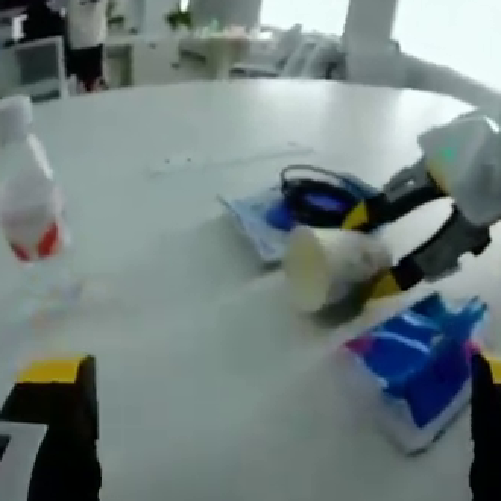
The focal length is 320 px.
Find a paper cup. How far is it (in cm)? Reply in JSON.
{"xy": [327, 263], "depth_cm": 23.8}
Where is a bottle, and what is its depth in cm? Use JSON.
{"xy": [31, 193], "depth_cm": 16.6}
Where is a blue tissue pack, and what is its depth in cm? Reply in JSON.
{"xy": [412, 362], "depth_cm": 21.2}
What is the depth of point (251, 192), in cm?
42.4
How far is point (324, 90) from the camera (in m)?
1.08
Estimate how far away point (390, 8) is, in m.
2.31
